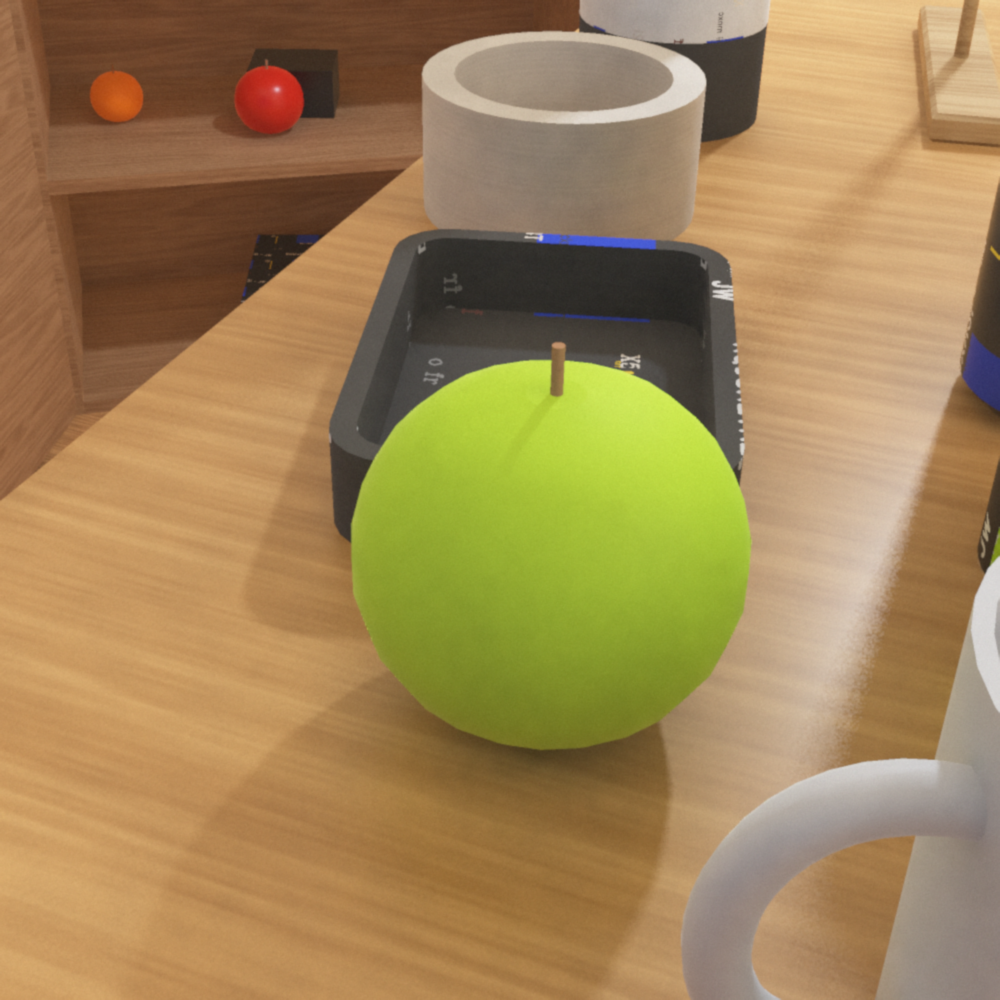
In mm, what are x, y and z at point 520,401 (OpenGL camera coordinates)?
(4, 18, -277)

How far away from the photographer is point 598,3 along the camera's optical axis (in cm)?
57.9

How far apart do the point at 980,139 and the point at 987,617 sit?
441 mm

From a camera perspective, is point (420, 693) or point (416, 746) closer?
point (420, 693)

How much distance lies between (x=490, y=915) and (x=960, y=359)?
242 mm

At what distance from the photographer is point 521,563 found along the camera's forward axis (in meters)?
0.260

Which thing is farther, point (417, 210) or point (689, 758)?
point (417, 210)

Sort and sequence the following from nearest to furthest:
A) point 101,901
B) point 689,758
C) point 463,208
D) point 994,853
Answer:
1. point 994,853
2. point 101,901
3. point 689,758
4. point 463,208

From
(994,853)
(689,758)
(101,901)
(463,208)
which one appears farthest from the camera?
(463,208)

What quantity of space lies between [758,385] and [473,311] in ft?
0.303

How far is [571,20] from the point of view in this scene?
1.773 meters

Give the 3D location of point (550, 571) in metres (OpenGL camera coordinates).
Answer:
(0.009, -0.013, -0.259)

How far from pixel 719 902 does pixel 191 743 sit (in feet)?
0.468

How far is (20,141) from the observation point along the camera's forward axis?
5.035 ft

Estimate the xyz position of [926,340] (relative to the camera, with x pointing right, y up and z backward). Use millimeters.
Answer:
(132, 49, -457)

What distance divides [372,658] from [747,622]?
86mm

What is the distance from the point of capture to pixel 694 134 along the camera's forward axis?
1.651 feet

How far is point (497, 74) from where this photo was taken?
0.543 meters

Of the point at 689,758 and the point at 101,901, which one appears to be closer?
the point at 101,901

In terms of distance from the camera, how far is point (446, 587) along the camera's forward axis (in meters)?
0.265

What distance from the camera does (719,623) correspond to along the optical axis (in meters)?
0.278

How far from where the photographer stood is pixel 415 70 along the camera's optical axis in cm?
191.7
